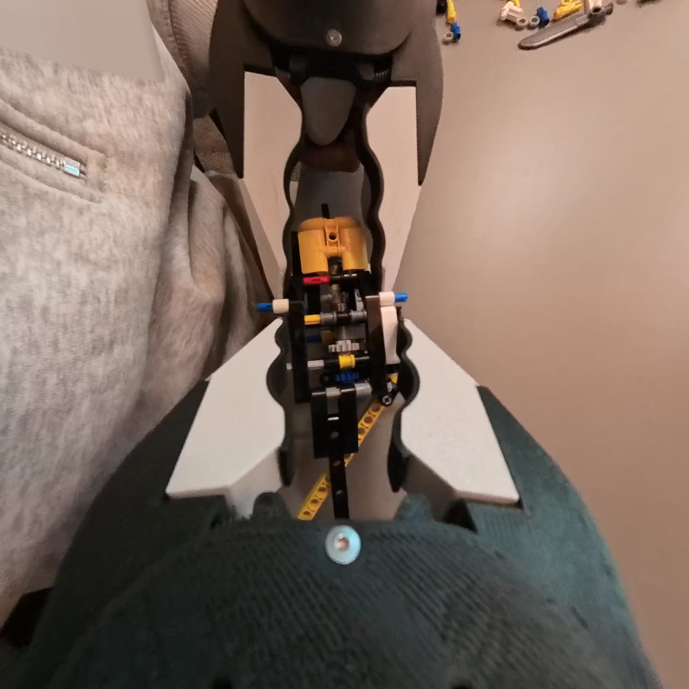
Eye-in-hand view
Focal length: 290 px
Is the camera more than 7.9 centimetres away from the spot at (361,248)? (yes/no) yes
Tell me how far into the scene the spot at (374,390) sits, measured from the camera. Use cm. Around 15.4 centimetres.
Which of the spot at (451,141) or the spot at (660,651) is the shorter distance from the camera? The nearer one is the spot at (660,651).
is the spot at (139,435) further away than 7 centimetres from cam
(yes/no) yes
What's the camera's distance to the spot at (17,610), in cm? 19.9 centimetres from the camera.
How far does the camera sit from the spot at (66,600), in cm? Around 4.7 centimetres.
